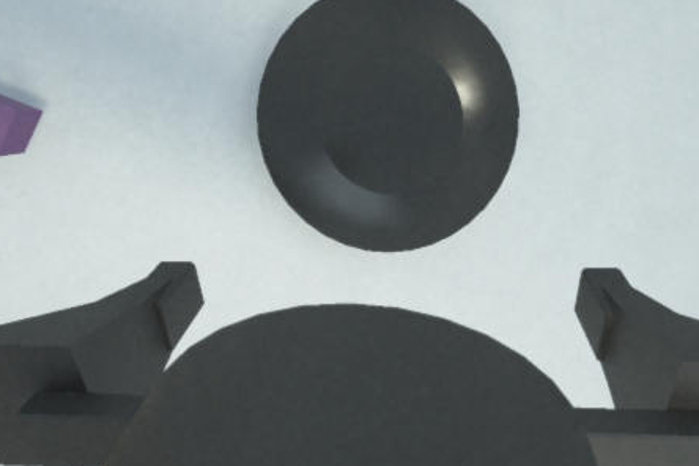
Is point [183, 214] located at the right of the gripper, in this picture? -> No
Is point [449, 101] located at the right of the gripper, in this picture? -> Yes
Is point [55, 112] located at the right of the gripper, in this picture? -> No
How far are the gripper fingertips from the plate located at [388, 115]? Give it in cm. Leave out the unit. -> 23.1
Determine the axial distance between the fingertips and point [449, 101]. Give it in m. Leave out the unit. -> 0.249
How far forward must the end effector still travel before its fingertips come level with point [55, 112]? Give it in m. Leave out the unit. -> 0.169
